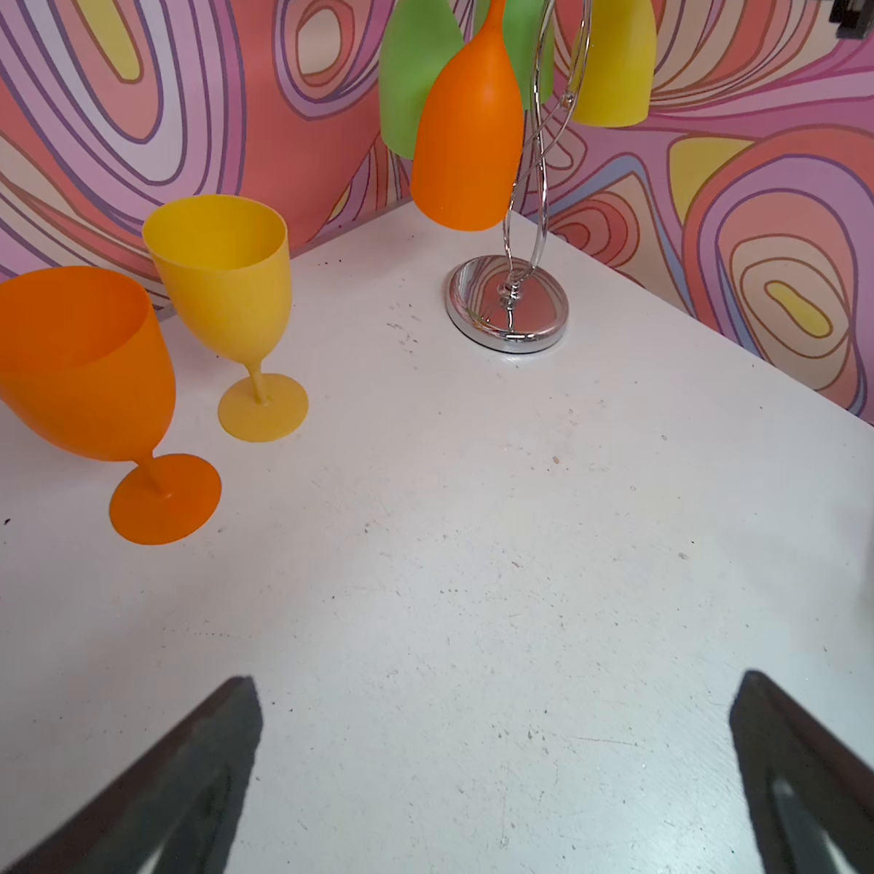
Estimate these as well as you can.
L/R of the orange goblet at <58, 335> w.r.t. gripper:
left
L/R of the yellow goblet at <214, 238> w.r.t. gripper:
left
Image-frame vertical shift to point the fingers at the yellow goblet at <214, 238>:
up
